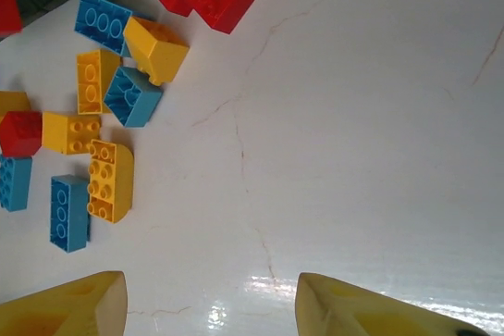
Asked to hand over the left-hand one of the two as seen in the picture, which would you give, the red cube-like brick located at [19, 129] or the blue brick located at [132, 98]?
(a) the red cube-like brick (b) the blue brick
(a)
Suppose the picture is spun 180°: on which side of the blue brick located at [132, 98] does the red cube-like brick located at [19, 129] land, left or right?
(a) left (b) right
(b)
